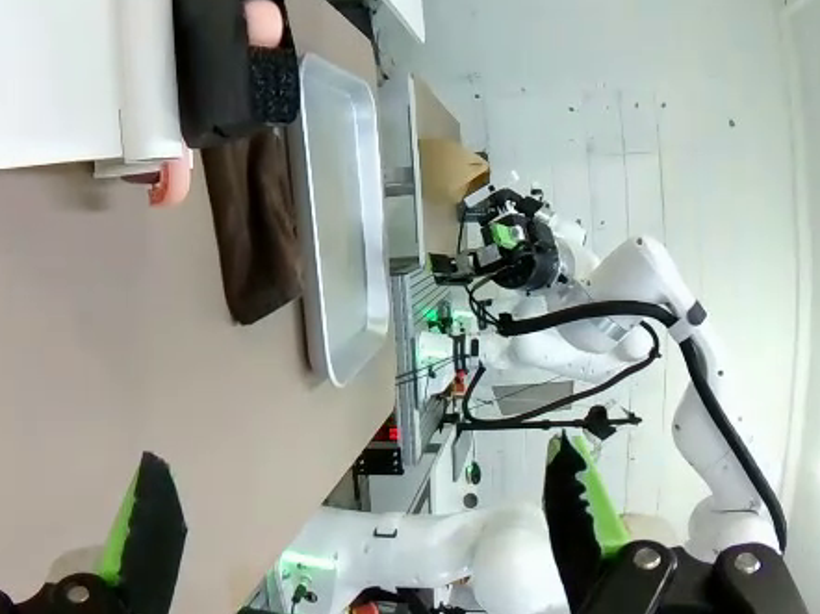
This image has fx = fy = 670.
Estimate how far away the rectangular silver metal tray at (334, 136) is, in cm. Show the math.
Real size ≈ 37.2 cm
Edge pixels: (327, 62), (354, 376)
Size in the image = √((354 − 327)² + (376 − 62)²) = 315 px
Distance = focal length × real size / size in the image = 670 × 37.2 / 315 = 79.1 cm
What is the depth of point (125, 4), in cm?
27.0
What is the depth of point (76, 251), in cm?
35.8
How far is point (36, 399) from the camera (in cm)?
32.0
